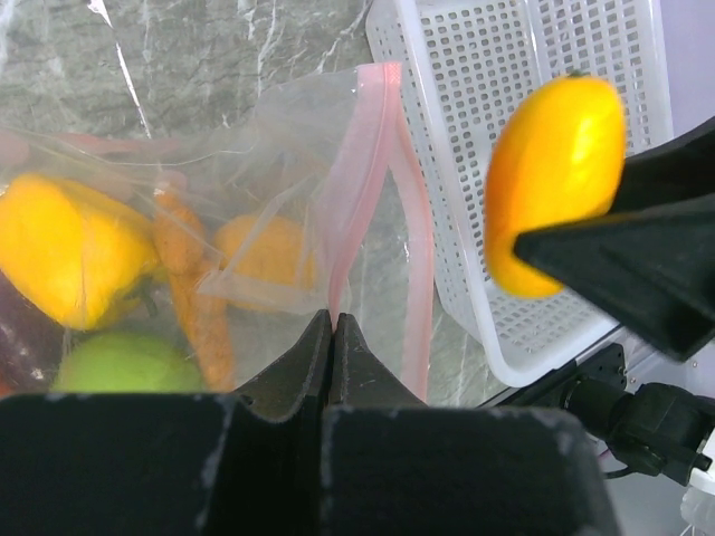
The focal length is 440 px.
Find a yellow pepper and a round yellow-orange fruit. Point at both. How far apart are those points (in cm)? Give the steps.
Yellow pepper: at (78, 250), depth ≈ 24.0 cm
Round yellow-orange fruit: at (560, 151), depth ≈ 17.0 cm
Offset across the image ≈ 23.6 cm
Depth offset = 24.0 − 17.0 = 7.0 cm
Distance = √(offset across the image² + depth offset²) = √(23.6² + 7.0²) = 24.6 cm
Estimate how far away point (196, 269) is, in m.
0.31
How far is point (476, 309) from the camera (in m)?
0.31
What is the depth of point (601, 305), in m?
0.19
